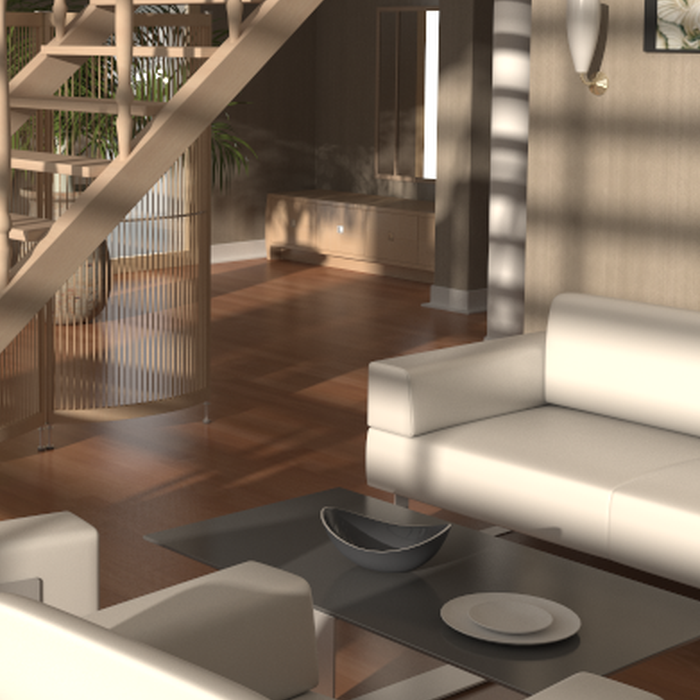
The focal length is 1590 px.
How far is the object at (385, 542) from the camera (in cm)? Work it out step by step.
Edge pixels: (320, 517), (447, 535)
Physical size ≈ 30.7 cm
Size in the image = √((447 − 320)² + (535 − 517)²) = 128 px
Distance from the camera = focal length × physical size ÷ size in the image = 1590 × 30.7 ÷ 128 = 381.4 cm
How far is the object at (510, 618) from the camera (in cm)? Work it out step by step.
Edge pixels: (468, 609), (554, 621)
Physical size ≈ 18.7 cm
Size in the image = √((554 − 468)² + (621 − 609)²) = 87 px
Distance from the camera = focal length × physical size ÷ size in the image = 1590 × 18.7 ÷ 87 = 341.8 cm
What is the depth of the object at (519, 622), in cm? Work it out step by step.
Edge pixels: (442, 619), (579, 619)
Physical size ≈ 29.7 cm
Size in the image = 579 − 442 = 137 px
Distance from the camera = focal length × physical size ÷ size in the image = 1590 × 29.7 ÷ 137 = 344.7 cm
